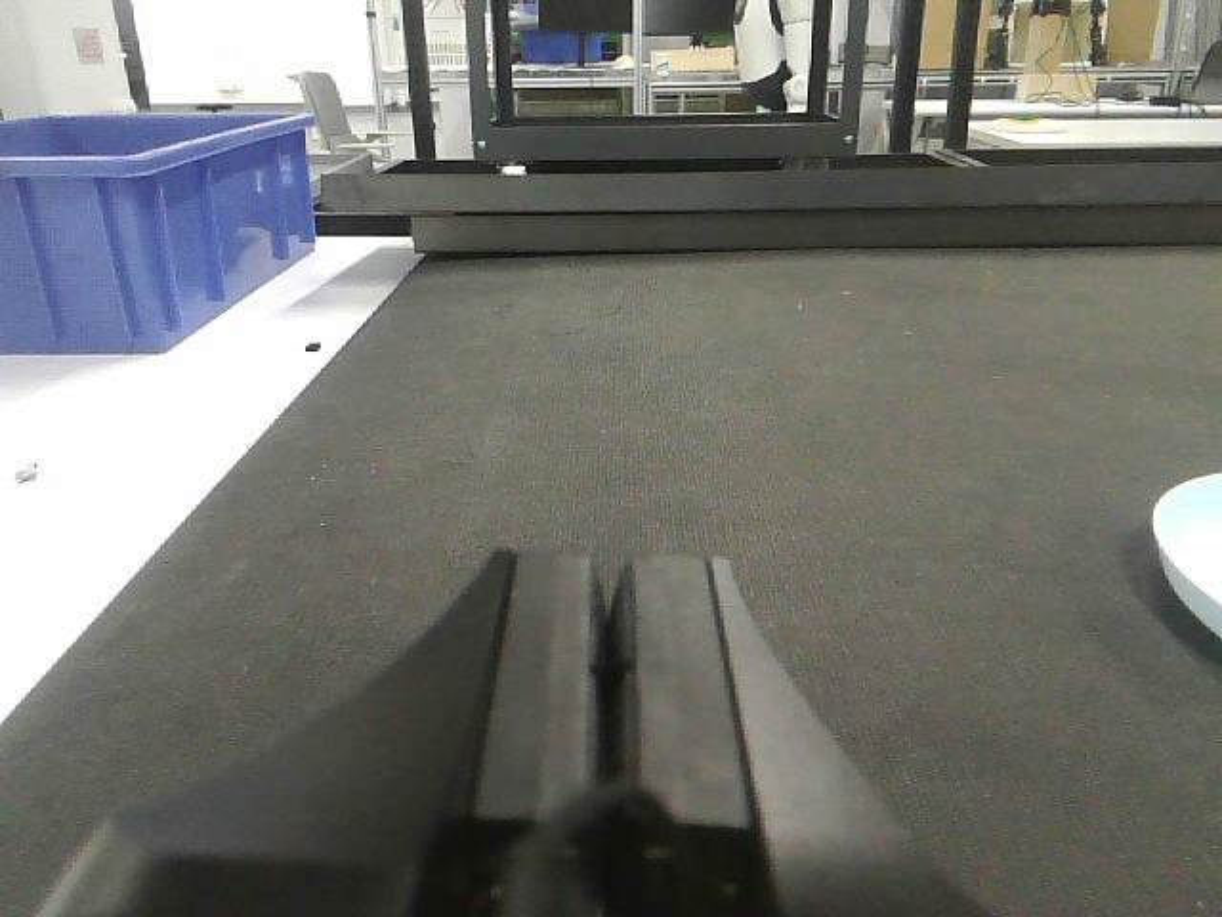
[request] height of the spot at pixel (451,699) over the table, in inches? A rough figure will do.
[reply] around 6 inches
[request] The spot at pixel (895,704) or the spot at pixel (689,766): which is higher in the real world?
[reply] the spot at pixel (689,766)
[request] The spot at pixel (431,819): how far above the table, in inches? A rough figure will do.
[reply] around 7 inches
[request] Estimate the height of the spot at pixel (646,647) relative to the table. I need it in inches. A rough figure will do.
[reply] around 6 inches
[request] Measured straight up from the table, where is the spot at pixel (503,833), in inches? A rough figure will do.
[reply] around 6 inches
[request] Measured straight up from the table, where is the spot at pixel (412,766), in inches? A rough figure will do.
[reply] around 6 inches
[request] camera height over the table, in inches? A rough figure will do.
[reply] around 8 inches
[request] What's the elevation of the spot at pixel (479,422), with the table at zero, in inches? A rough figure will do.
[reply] around 0 inches
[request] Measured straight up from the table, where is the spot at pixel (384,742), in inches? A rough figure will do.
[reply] around 6 inches
